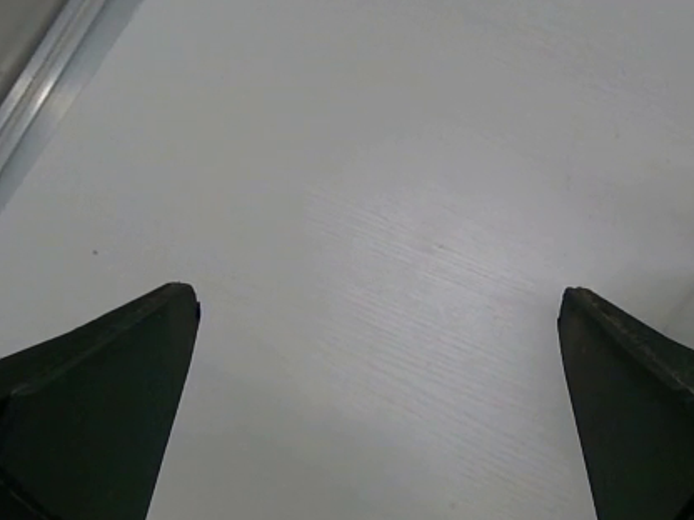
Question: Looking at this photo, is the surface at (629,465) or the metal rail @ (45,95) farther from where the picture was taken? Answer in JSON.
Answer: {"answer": "metal rail @ (45,95)"}

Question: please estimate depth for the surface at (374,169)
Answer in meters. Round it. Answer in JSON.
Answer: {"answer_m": 0.50}

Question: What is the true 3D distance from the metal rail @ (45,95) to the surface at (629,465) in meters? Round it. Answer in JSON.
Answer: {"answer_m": 0.55}

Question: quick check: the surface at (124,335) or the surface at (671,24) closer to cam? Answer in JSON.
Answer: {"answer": "surface at (124,335)"}

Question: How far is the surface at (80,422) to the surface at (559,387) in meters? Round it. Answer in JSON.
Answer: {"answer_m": 0.40}

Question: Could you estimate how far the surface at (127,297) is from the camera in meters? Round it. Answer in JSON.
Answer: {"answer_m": 0.48}

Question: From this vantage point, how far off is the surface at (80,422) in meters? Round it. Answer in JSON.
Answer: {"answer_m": 0.10}

